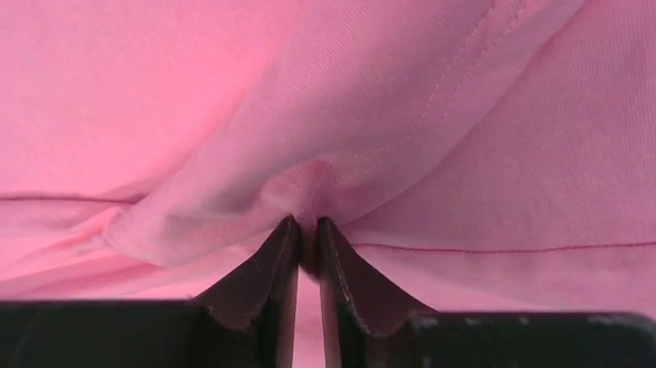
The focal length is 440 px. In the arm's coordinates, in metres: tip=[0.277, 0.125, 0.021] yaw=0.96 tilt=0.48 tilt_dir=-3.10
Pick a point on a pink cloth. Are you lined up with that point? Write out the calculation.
Pink cloth: pixel (428, 76)
Where the gripper would land: (310, 223)
Gap right in the picture ≈ 0.034 m
Gap up in the picture ≈ 0.053 m
Picture right, in the arm's axes = (cos(yaw), sin(yaw)) = (cos(0.96), sin(0.96)) = (0.574, 0.819)
Picture up, in the arm's axes = (-sin(yaw), cos(yaw)) = (-0.819, 0.574)
Move = gap right × picture right + gap up × picture up = 0.034 × (0.574, 0.819) + 0.053 × (-0.819, 0.574) = (-0.024, 0.058) m
Target = tip + move = (0.277, 0.125) + (-0.024, 0.058) = (0.253, 0.183) m
Distance to move = √((-0.024)² + 0.058²) = 0.063 m
Lined up (within 0.02 m)? 0.063 ≥ 0.02, so no
